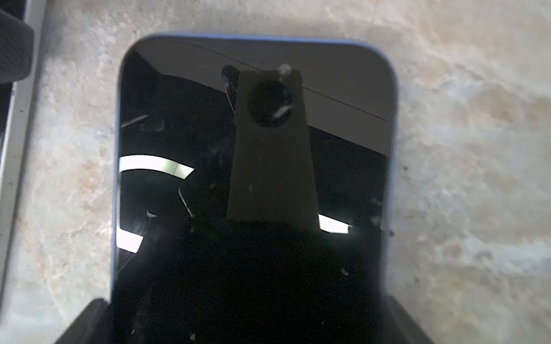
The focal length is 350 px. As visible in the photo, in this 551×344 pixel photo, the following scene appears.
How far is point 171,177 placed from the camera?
8.8cm

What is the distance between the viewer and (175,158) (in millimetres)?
88

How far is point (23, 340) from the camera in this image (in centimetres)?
12.4

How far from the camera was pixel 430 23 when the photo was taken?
0.097 metres

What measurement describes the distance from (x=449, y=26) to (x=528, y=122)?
1.21 inches

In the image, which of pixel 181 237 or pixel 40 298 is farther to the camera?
pixel 40 298

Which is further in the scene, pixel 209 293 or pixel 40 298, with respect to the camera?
pixel 40 298

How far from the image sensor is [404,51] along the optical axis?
0.322 feet

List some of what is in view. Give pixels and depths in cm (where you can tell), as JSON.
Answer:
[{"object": "black glass screen", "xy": [254, 186]}, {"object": "pale marbled counter", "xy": [523, 79], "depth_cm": 9.6}]

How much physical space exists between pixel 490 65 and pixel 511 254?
47 mm

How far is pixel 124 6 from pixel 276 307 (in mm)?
98

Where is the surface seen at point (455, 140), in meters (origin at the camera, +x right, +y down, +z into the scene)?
(0.048, -0.009, 0.099)

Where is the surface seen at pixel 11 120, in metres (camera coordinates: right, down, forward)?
(-0.087, -0.016, 0.106)

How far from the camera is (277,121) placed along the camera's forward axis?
8.7cm

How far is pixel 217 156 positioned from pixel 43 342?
0.096 metres

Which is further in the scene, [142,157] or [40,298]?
[40,298]

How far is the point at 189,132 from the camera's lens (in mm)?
87

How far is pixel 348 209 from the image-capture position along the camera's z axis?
3.53 inches
